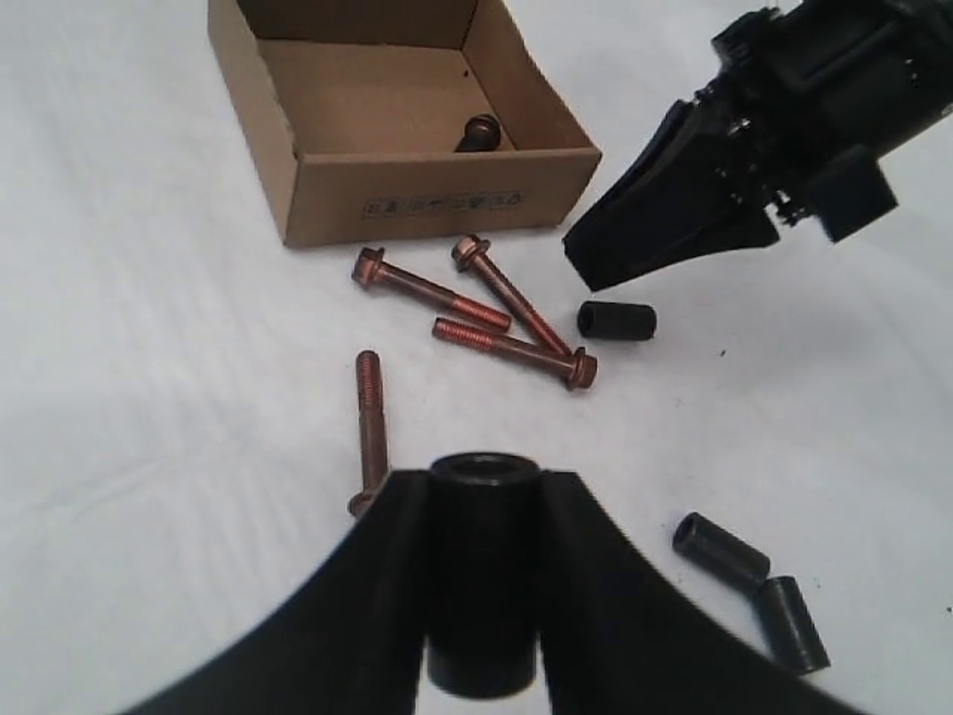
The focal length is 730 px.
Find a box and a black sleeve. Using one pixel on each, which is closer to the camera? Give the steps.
Box: pixel (434, 195), depth ≈ 33.0 cm
Black sleeve: pixel (484, 595), depth ≈ 10.5 cm
Comparison: 10.5 < 33.0
Closer: black sleeve
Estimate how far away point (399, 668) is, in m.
0.086
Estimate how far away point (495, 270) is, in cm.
34.2
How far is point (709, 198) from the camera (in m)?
0.251
